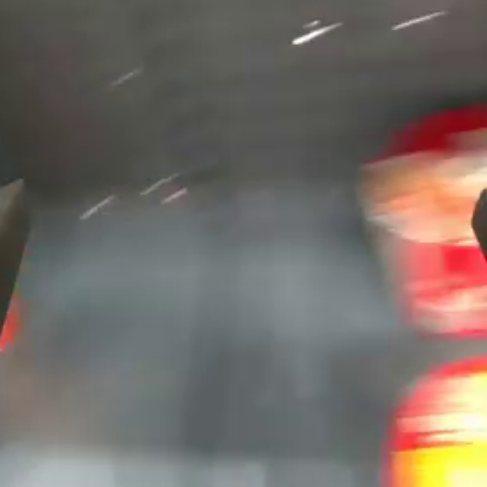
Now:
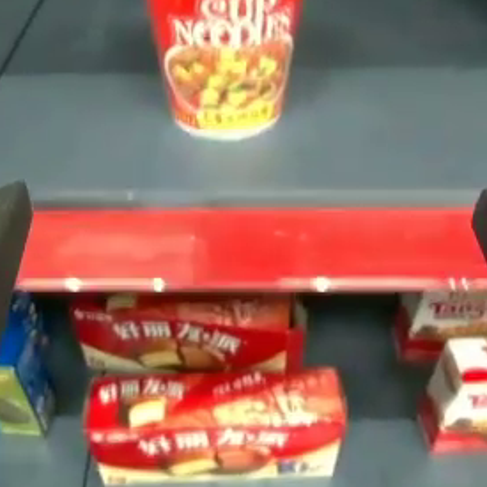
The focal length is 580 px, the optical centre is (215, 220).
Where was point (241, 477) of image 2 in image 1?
out of view
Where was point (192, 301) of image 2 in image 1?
out of view
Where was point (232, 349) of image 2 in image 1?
out of view
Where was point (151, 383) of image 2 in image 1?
out of view
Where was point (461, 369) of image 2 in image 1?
out of view
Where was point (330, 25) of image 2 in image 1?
out of view
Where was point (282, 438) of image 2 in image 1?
out of view
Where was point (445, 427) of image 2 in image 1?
out of view
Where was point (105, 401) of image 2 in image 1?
out of view
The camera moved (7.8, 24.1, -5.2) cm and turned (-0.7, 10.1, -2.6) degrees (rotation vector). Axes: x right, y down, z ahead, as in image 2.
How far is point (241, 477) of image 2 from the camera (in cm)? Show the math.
In image 1: out of view, so can't triangulate
Depth ~ 56.5 cm
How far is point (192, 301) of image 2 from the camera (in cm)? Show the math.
In image 1: out of view, so can't triangulate
Depth ~ 59.6 cm
